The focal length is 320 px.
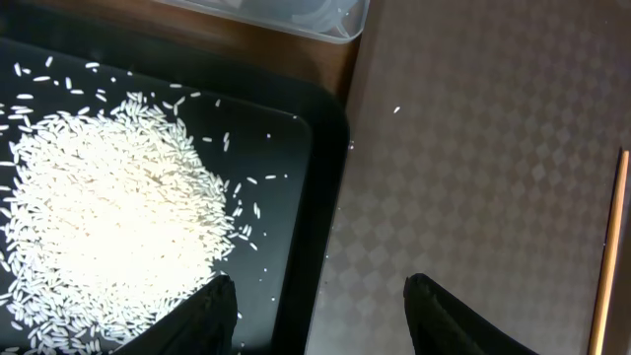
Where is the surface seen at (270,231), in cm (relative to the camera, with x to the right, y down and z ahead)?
(-3.0, 3.3, 20.1)

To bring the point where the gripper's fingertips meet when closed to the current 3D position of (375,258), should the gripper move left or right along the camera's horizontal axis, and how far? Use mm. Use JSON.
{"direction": "right", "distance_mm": 40}

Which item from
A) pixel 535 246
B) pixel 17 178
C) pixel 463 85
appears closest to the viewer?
pixel 17 178

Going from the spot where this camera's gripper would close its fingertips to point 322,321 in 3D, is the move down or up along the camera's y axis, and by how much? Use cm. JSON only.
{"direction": "down", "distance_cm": 6.2}

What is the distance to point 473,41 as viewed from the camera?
0.237 metres

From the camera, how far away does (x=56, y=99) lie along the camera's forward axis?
16.8 cm

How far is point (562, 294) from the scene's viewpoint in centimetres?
26.8

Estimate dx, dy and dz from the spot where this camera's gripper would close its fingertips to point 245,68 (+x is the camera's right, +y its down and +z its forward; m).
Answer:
(-0.035, -0.088, 0.064)

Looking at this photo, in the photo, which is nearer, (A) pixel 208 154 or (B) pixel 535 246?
(A) pixel 208 154

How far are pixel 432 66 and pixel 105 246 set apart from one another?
9.33 inches

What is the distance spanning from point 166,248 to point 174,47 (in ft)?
0.358

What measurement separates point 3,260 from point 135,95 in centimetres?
10.8

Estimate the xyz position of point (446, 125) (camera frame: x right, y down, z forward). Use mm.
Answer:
(93, -38, 233)

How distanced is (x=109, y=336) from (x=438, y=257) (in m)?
0.215

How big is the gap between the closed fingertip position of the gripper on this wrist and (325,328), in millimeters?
135

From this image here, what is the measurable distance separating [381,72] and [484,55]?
0.088 meters

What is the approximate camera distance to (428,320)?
0.253 ft

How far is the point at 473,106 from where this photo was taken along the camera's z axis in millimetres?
238

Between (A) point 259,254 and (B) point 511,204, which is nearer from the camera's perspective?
(A) point 259,254

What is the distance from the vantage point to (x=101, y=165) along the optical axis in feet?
0.570

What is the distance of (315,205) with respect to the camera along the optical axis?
0.196m

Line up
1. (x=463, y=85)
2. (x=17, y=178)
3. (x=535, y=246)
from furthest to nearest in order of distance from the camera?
1. (x=535, y=246)
2. (x=463, y=85)
3. (x=17, y=178)

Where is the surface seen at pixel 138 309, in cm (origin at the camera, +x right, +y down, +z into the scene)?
(-10.2, 7.5, 18.1)

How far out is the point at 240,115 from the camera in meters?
0.193

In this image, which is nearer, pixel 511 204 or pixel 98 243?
pixel 98 243

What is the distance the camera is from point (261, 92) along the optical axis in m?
0.183

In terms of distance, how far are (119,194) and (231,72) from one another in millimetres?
92
